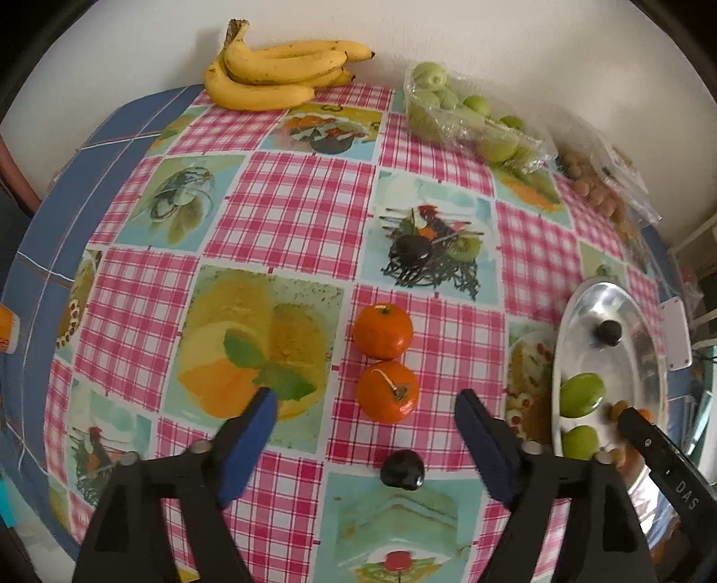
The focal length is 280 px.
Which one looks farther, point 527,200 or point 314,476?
point 527,200

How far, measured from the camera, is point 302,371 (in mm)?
170

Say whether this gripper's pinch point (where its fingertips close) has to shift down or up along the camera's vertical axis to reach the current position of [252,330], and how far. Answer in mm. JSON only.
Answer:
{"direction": "up", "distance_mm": 25}

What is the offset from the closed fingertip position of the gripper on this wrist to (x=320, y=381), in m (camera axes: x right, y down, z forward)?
(-0.027, 0.007, 0.039)

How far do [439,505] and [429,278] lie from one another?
165 millimetres

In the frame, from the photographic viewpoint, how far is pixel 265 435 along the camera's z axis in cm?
9.0

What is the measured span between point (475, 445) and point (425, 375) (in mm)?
92

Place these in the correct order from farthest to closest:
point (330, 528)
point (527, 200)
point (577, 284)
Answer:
point (527, 200) > point (577, 284) > point (330, 528)

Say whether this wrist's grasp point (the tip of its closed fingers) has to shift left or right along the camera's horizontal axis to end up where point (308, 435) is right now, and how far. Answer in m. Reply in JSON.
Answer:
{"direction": "left", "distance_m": 0.034}

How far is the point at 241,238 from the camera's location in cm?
19.3

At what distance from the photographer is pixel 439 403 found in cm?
17.5

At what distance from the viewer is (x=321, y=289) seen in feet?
0.62

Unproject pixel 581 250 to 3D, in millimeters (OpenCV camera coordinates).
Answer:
(253, -76, 239)

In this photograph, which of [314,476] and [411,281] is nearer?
[314,476]

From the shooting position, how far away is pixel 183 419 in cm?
14.8

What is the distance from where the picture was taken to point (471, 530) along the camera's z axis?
14.5 centimetres

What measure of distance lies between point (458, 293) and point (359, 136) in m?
0.19

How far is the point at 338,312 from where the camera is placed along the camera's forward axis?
0.607 feet

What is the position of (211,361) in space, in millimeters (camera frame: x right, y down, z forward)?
(-102, 30, 164)

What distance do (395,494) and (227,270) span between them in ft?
0.64

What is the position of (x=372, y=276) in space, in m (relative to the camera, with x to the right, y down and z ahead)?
(0.007, -0.029, 0.196)

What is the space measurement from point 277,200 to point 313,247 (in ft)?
0.19

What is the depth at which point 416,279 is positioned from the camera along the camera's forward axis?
20.0cm

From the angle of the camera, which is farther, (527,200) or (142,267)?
(527,200)

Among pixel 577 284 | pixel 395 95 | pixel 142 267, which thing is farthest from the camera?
pixel 395 95

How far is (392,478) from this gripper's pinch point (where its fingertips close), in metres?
0.06

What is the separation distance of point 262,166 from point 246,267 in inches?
4.25
